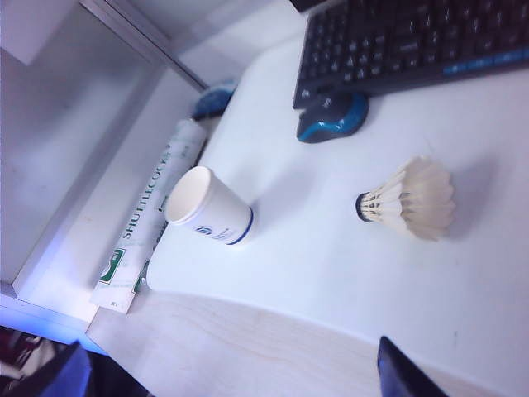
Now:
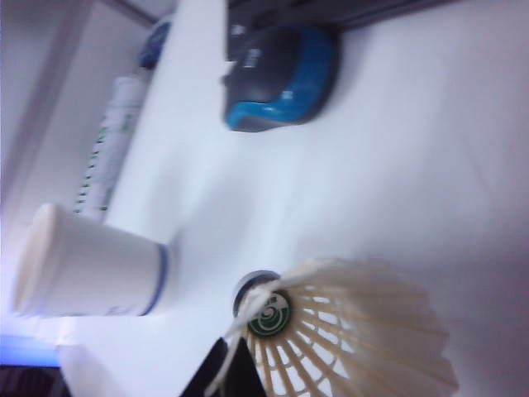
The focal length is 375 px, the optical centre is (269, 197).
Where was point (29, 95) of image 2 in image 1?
[110, 124]
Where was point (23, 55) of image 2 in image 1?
[112, 95]
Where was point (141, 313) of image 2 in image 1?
[231, 242]
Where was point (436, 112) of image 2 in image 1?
[413, 128]
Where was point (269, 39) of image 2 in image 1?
[335, 95]
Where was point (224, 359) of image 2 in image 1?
on the gripper
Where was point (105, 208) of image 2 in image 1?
[161, 210]
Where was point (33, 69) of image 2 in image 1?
[117, 106]
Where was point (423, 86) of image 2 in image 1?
[408, 119]
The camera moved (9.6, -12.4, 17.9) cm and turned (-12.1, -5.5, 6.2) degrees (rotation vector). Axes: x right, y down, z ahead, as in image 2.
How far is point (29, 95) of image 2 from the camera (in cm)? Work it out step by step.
Match in image 1: (110, 124)
Lens distortion: small
Corrected for the turn = (110, 124) rotated by (12.1, 5.5, -6.2) degrees = (132, 58)
Shift in x = 132 - 29 = 103 px
Pixels from centre = 132 - 269 = -137 px
Depth = (focal length * move right - pixels from centre * move ahead) / shift = (375 * 9.6 - (-137) * 17.9) / 103 = (3600 - (-2452.3)) / 103 = 6052.3 / 103 = 58.8 cm
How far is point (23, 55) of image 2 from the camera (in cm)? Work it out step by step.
Match in image 1: (112, 95)
Lens distortion: small
Corrected for the turn = (112, 95) rotated by (12.1, 5.5, -6.2) degrees = (128, 26)
Shift in x = 128 - 23 = 105 px
Pixels from centre = 128 - 269 = -141 px
Depth = (focal length * move right - pixels from centre * move ahead) / shift = (375 * 9.6 - (-141) * 17.9) / 105 = (3600 - (-2523.9)) / 105 = 6123.9 / 105 = 58.3 cm
